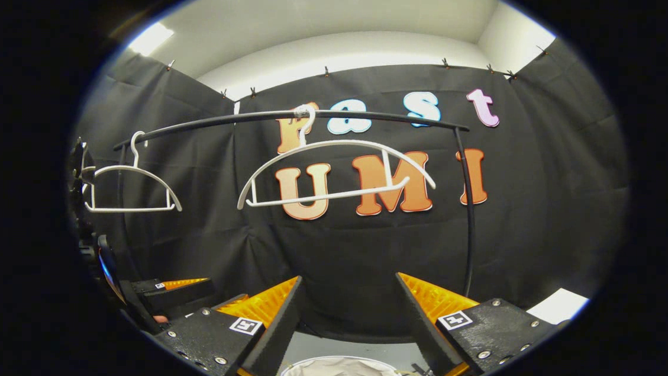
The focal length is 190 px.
Question: Please report the distance between the lens and pixel x=273, y=132.
Answer: ~44.4 inches

Question: How far does the camera sit from pixel x=470, y=84?
Answer: ~30.3 inches

Question: So how far away from us is the black rail at x=293, y=115 in this picture?
Answer: ~13.5 inches

